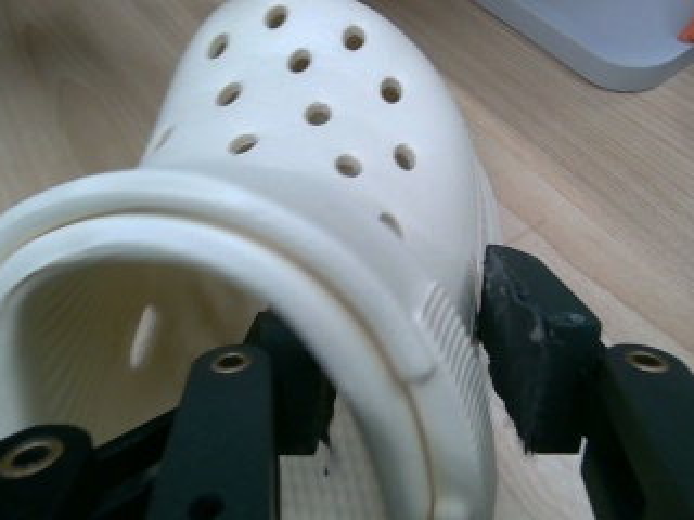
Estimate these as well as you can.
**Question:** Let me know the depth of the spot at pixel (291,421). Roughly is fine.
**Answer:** Depth: 8 centimeters.

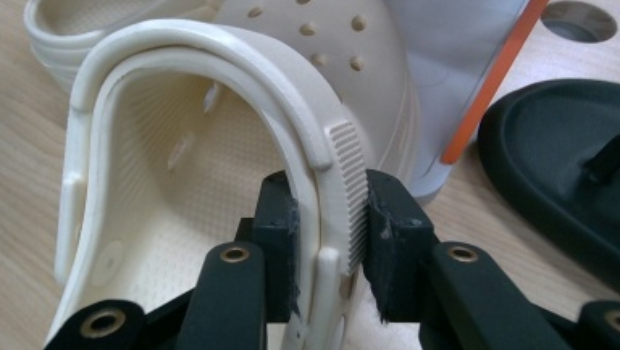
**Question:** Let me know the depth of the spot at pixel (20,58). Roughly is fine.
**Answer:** Depth: 26 centimeters.

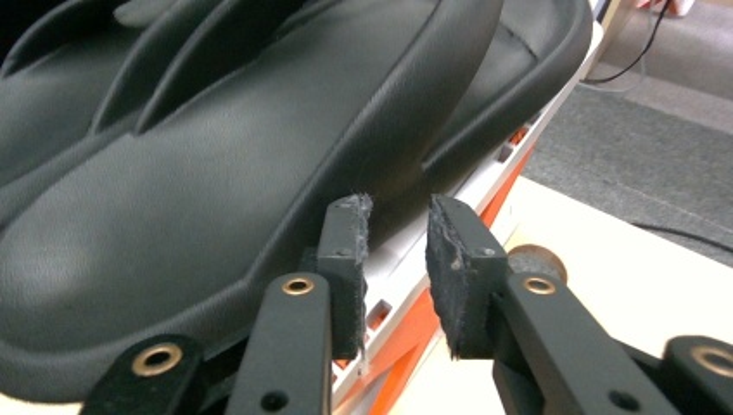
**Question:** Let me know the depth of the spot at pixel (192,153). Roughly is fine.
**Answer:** Depth: 14 centimeters.

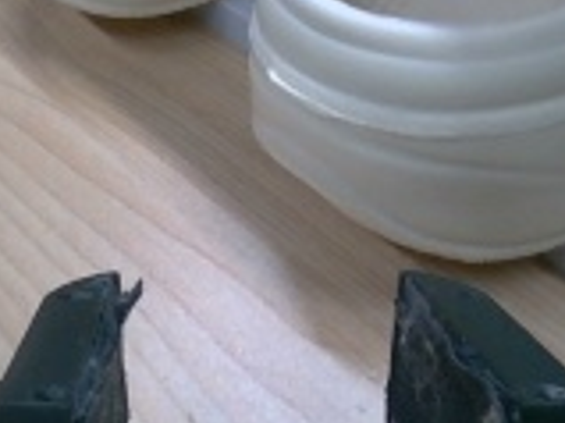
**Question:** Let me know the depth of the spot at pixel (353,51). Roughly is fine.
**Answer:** Depth: 14 centimeters.

